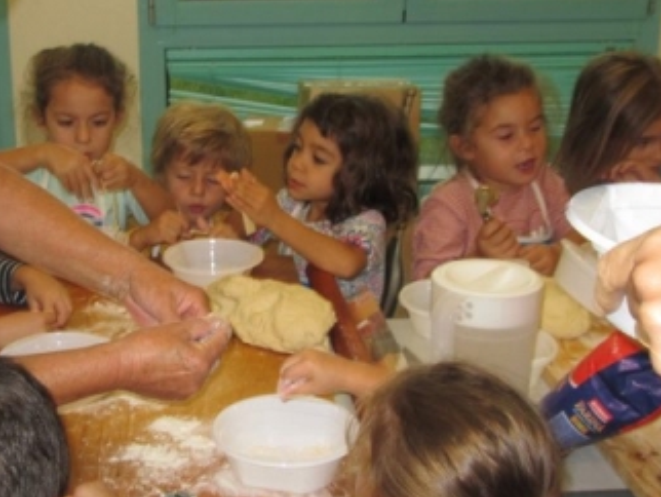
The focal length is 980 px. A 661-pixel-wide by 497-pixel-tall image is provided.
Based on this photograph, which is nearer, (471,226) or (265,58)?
(471,226)

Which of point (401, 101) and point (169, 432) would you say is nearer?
point (169, 432)

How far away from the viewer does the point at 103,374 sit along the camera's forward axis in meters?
1.37

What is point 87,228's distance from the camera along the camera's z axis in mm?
1797

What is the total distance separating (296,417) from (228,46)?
275 centimetres

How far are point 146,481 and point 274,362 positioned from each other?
0.50 m

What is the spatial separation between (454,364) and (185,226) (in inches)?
60.1

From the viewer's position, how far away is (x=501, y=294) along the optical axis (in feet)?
5.69

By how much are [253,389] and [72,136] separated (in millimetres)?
1422

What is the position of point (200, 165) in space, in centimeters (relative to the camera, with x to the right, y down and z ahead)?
(-40, -25, 296)

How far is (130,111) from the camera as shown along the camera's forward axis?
4.09 meters

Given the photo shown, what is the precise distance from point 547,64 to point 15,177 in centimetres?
307

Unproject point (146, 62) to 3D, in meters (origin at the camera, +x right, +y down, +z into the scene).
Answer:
(-0.78, -0.79, 4.10)

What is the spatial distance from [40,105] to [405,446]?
209 cm

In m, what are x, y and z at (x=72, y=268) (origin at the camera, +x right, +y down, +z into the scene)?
(-0.48, 0.04, 1.79)

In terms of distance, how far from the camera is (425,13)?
4.23 metres

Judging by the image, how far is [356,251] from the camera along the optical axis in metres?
2.64

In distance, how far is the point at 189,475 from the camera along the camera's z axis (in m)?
1.53

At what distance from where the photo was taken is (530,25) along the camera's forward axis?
4.33 meters

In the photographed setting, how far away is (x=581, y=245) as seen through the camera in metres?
2.41

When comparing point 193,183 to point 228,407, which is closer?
point 228,407

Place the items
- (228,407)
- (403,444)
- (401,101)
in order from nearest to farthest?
(403,444), (228,407), (401,101)

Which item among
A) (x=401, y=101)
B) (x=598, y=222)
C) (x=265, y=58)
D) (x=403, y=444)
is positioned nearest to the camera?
(x=598, y=222)
